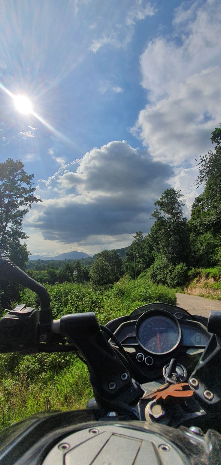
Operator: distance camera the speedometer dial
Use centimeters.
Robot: 52.9 cm.
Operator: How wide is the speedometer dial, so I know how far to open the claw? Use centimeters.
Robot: 9.3 cm.
